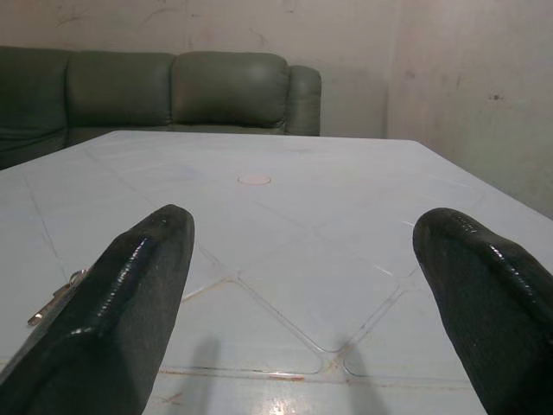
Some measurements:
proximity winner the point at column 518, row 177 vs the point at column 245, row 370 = point at column 245, row 370
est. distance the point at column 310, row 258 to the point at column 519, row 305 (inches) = 10.3
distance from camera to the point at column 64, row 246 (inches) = 12.6
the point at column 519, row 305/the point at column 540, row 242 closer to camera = point at column 519, row 305
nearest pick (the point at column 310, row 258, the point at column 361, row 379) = point at column 361, row 379
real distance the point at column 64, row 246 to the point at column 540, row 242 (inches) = 19.0
